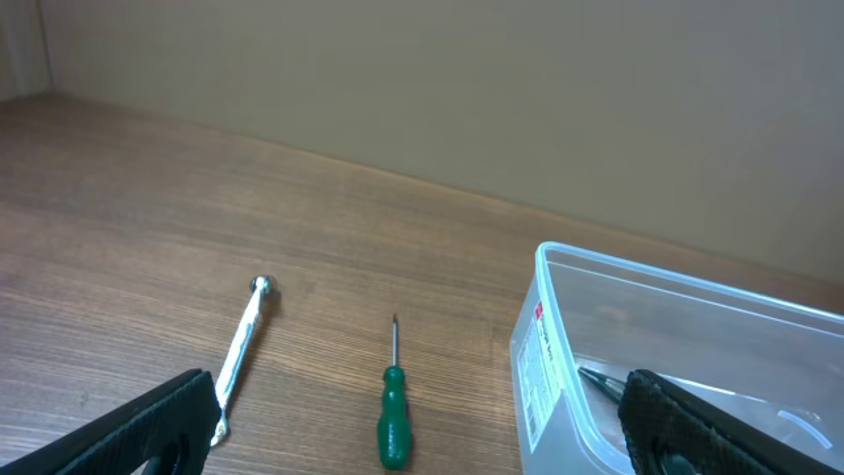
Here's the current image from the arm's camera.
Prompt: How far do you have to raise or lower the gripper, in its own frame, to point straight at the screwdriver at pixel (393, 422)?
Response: Down: 14.5 cm

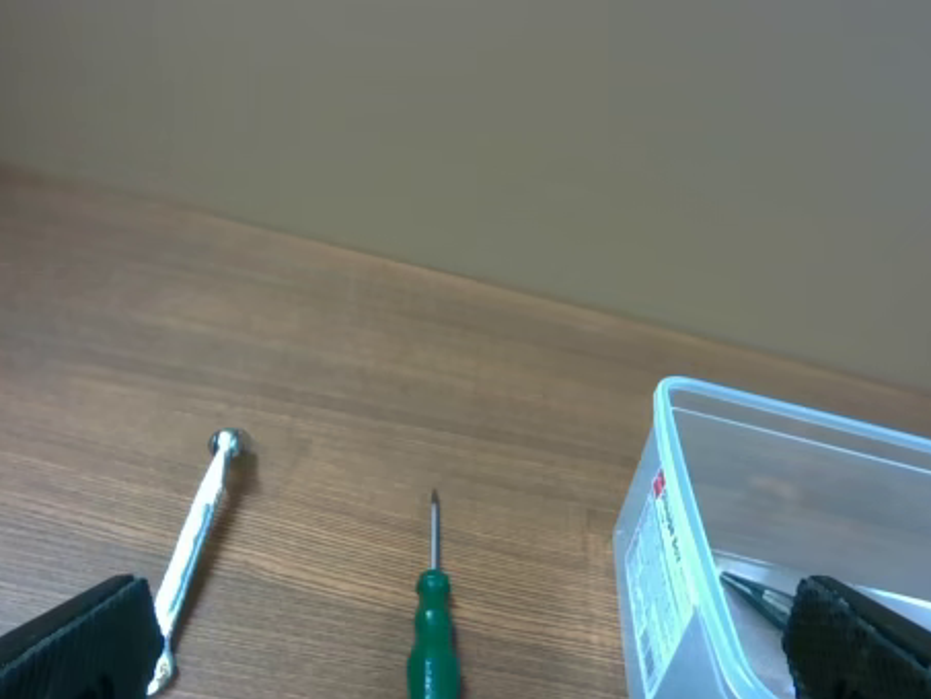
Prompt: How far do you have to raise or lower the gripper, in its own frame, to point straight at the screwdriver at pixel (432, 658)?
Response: Down: 14.5 cm

